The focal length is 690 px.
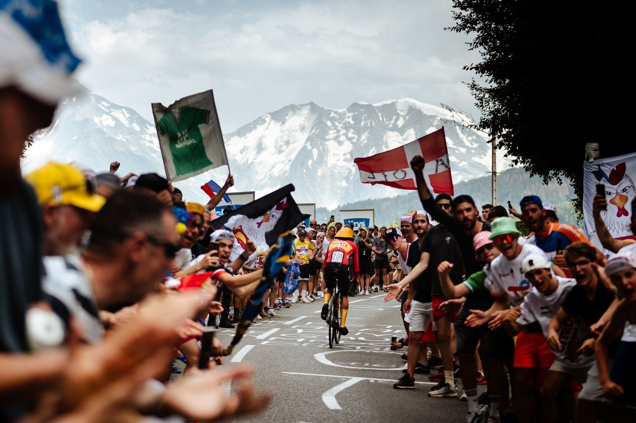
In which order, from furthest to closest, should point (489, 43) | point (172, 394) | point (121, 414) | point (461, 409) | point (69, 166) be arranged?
point (489, 43) > point (461, 409) > point (69, 166) > point (172, 394) > point (121, 414)

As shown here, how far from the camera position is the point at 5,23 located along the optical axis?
1.20 metres

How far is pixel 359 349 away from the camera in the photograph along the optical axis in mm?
11914

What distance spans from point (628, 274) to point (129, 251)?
3816 mm

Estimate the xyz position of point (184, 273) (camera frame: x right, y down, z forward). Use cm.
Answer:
(-110, 51, 571)

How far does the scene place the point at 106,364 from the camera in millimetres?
1160

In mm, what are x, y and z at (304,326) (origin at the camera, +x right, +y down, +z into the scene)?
(-296, 2529, 15242)

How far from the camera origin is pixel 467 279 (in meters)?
7.04

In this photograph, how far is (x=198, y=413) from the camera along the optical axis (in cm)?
156

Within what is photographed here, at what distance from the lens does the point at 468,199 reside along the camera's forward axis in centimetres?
728

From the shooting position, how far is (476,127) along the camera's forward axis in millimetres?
23953

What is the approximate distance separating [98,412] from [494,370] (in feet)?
19.4

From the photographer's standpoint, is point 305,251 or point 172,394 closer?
point 172,394

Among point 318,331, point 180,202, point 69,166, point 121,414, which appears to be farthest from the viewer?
point 318,331

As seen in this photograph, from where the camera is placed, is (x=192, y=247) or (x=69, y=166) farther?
(x=192, y=247)

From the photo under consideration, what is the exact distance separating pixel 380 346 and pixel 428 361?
199 centimetres

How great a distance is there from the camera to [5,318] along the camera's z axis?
1298 mm

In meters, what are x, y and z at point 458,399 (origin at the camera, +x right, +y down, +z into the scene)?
(1.60, 2.15, 7.93)

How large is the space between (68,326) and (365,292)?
2622 centimetres

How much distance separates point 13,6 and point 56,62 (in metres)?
0.12

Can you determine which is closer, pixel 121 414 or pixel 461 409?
pixel 121 414

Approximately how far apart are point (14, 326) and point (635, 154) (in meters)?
9.81

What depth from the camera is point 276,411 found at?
23.1 ft
